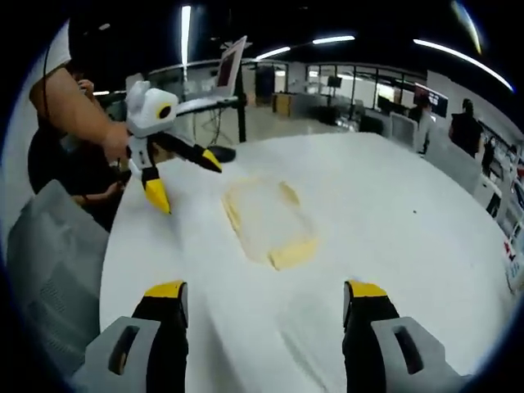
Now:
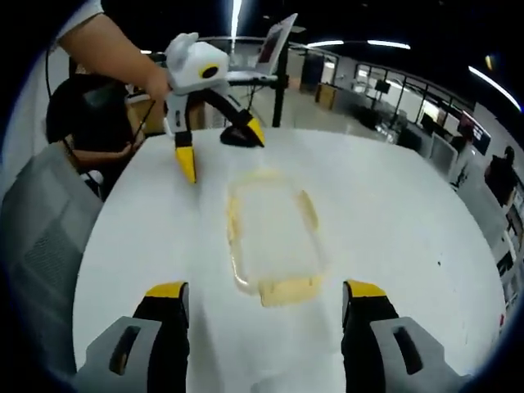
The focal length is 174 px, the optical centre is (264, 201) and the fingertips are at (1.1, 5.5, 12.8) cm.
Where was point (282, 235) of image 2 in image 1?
[276, 219]
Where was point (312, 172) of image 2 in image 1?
[286, 171]
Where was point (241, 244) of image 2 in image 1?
[244, 230]
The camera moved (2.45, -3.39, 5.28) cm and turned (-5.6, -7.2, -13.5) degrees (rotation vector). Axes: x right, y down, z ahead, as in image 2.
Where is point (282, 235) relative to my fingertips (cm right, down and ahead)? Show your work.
In image 1: (276, 219)
Lens distortion: small
With the camera's turn undone = (276, 219) rotated by (5.6, 7.2, 13.5) degrees = (295, 207)
Shift in y = 207 - 235 = -28 px
Pixels from centre = 207 - 201 = 6 px
Depth = (focal length · move down - pixels from centre · move ahead) / shift = (174 · (-3.39) - 6 · 5.28) / (-28) = (-589.86 - 31.68) / (-28) = -621.54 / (-28) = 22.2 cm
Right of the camera = (x - centre x) · depth / focal length = (282 - 264) · 22.2 / 174 = 2.3 cm
Down from the camera = (y - centre y) · depth / focal length = (235 - 201) · 22.2 / 174 = 4.3 cm
From the fingertips = (right, down, depth) - fingertips = (2.3, 4.3, 22.2) - (1.1, 5.5, 12.8) = (1.2, -1.2, 9.4) cm
Would the fingertips close on that exact spot? no
